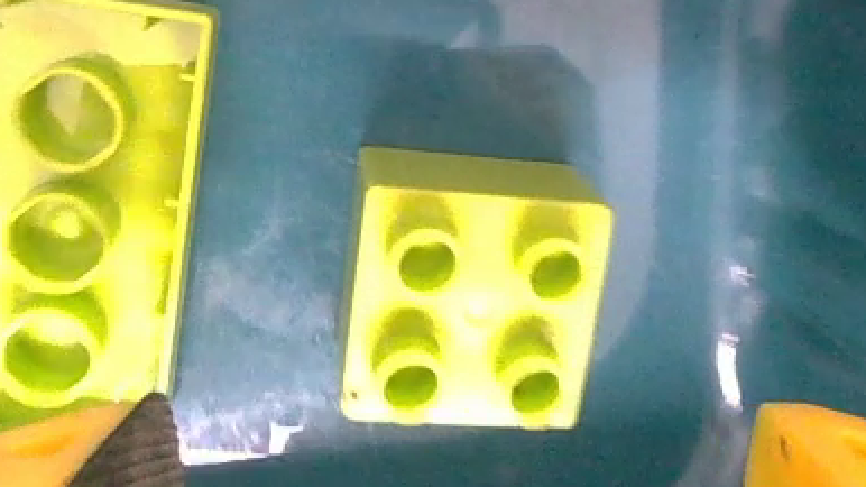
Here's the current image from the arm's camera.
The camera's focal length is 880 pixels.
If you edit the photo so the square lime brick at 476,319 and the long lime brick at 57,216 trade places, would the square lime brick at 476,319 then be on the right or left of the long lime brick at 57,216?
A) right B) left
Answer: B
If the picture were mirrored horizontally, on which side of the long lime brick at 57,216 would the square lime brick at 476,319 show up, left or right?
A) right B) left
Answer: B
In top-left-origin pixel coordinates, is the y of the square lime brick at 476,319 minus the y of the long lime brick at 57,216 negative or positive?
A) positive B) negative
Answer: A
